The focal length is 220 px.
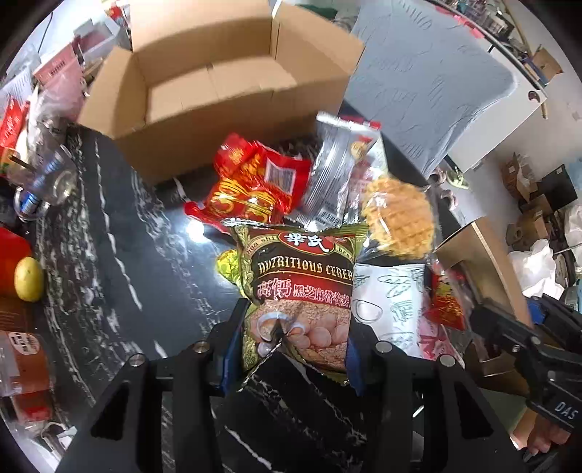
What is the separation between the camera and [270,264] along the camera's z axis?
0.09 meters

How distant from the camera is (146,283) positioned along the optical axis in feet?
0.59

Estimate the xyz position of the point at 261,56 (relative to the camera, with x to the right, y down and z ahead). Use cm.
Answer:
(-5.1, -33.8, 29.0)

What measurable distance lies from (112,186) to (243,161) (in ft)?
0.58

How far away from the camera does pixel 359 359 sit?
0.230 ft

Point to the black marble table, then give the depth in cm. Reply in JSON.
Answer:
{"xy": [127, 237], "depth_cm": 19.0}

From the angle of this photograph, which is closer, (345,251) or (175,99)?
(345,251)

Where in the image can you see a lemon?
[28,278]

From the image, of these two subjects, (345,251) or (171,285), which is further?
(171,285)

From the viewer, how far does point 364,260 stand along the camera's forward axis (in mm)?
207

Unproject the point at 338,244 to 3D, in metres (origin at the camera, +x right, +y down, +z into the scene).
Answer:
(0.023, -0.001, 0.103)

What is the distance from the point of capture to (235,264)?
0.566 ft

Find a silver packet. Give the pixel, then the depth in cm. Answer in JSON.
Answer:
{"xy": [331, 170], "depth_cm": 18.1}

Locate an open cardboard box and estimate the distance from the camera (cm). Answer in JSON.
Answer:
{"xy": [218, 73], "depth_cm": 26.5}

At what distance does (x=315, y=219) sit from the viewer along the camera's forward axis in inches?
8.05

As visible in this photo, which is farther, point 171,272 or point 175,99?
point 175,99

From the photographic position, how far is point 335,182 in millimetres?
186

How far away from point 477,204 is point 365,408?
1.71 m

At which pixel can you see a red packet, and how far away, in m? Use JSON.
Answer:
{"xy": [251, 185], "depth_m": 0.186}

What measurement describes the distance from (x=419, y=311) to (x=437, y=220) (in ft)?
0.38

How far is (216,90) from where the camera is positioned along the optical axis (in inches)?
9.93

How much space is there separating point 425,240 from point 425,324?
8.7 cm
